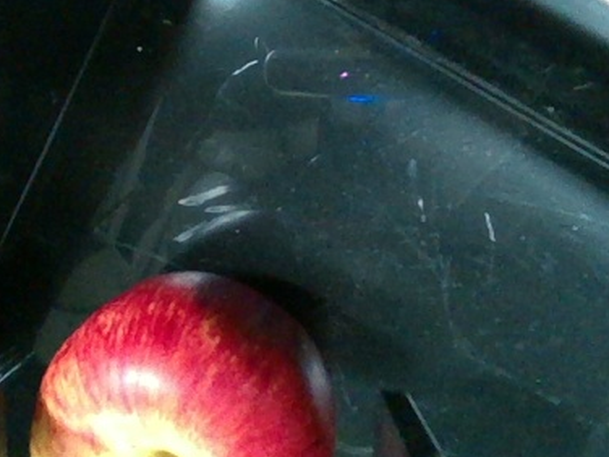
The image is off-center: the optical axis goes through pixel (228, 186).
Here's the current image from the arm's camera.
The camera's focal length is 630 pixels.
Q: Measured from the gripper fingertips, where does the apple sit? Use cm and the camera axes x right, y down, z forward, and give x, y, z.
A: (0.1, -1.3, -3.6)
